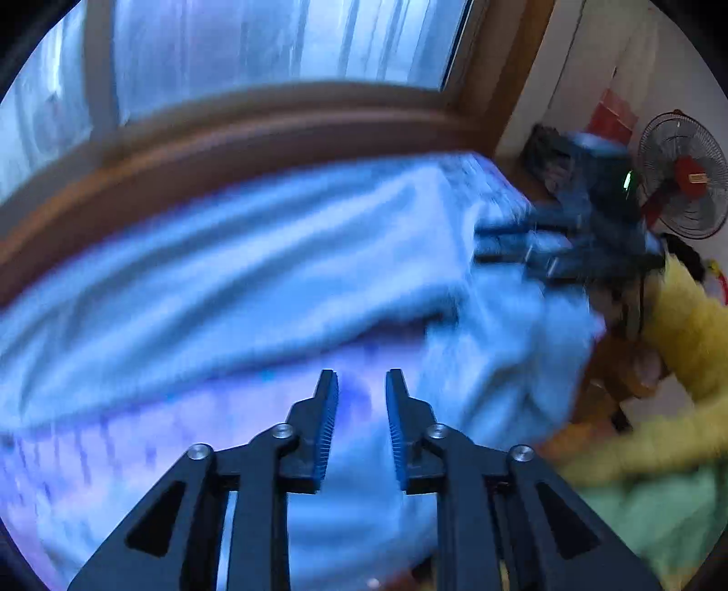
At which pixel can you see a pale blue garment, and how far away, in centimetres? If something is missing from the image, reply NOT_FOUND.
<255, 273>, 26.8 cm

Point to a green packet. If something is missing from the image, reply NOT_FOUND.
NOT_FOUND

Need the closer of point <185, 246> and the brown wooden ledge near <237, 132> to the camera. If something is missing from the image, reply NOT_FOUND.
Point <185, 246>.

what is distance of point <154, 287> to the camera
Report lengths in centimetres.
About 23.2 cm.

